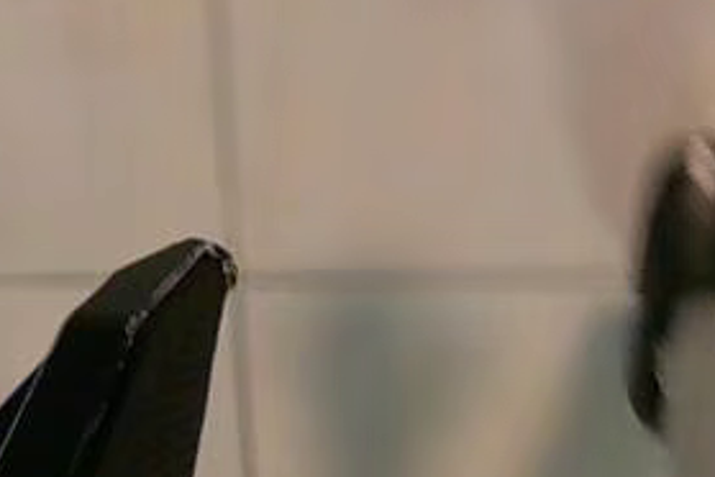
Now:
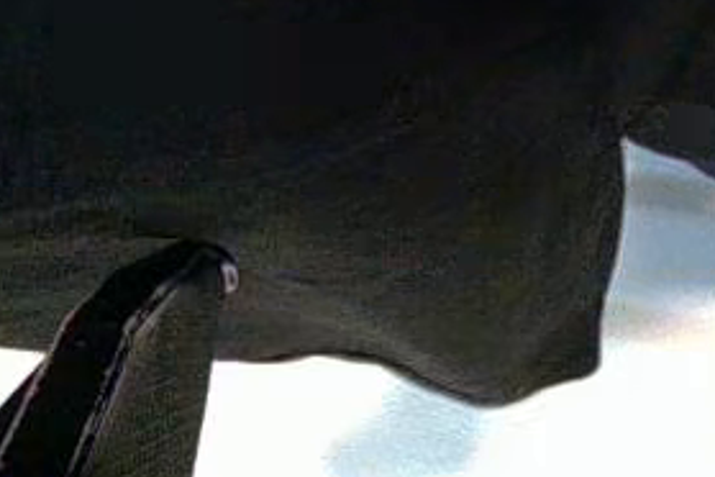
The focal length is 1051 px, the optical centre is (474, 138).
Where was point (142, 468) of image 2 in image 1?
on the gripper
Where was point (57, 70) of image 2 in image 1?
moved
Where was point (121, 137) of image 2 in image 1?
moved
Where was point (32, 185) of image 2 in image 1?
out of view
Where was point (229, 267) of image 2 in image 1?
on the gripper
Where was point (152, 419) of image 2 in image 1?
on the gripper
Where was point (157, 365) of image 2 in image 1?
on the gripper
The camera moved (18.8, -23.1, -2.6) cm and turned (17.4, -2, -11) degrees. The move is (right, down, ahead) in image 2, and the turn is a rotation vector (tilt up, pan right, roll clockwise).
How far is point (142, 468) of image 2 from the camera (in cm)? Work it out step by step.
Same point in image 1: it moves with the camera, so can't triangulate
Depth ≈ 8.8 cm
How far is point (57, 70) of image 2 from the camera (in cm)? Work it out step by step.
Same point in image 1: it moved, so can't triangulate
Depth ≈ 7.5 cm
